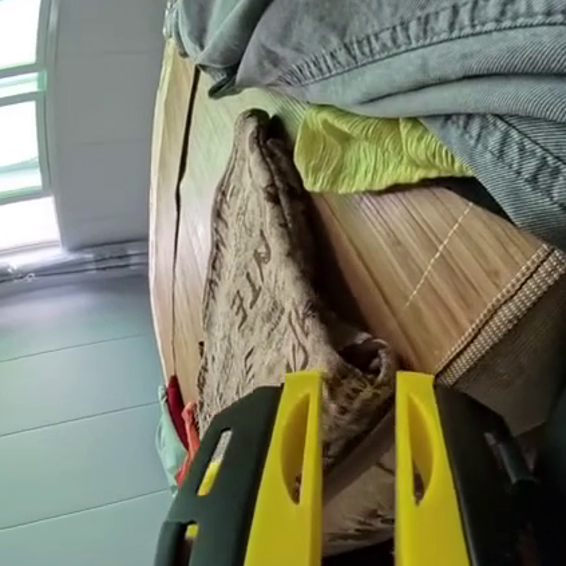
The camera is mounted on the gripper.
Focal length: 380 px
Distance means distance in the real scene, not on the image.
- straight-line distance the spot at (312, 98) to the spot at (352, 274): 10.4 centimeters
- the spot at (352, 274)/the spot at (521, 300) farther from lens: the spot at (352, 274)
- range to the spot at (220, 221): 42.2 centimeters
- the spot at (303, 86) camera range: 20.4 centimeters
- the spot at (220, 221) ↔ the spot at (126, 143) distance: 189.1 centimeters
